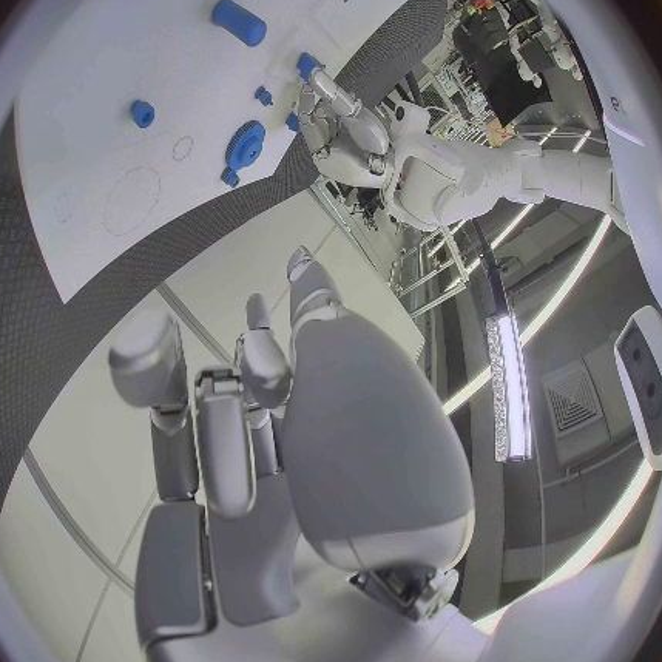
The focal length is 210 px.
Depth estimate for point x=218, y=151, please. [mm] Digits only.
201
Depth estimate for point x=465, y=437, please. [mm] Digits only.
2025
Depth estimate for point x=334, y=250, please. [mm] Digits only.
1323
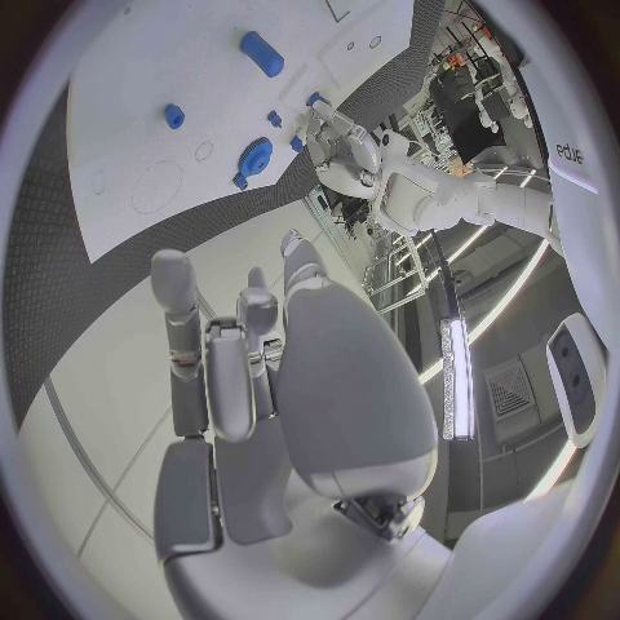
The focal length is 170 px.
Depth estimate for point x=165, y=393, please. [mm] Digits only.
895
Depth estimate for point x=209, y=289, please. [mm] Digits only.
998
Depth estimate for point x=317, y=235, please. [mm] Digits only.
1474
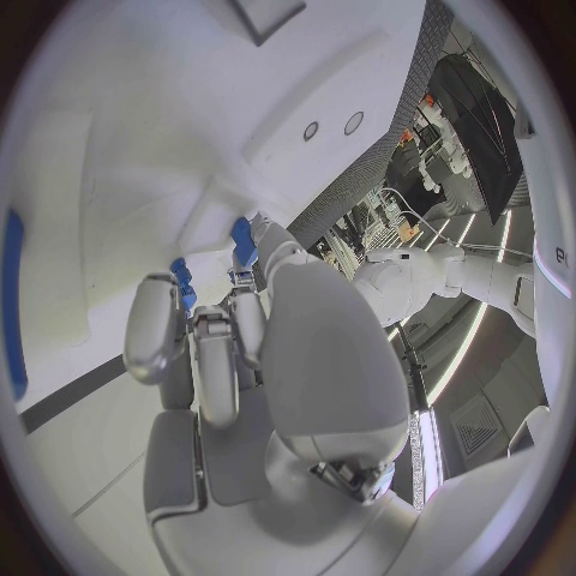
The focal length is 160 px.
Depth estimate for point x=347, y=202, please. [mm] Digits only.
409
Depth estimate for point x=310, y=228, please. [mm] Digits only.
387
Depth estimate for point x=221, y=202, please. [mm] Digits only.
104
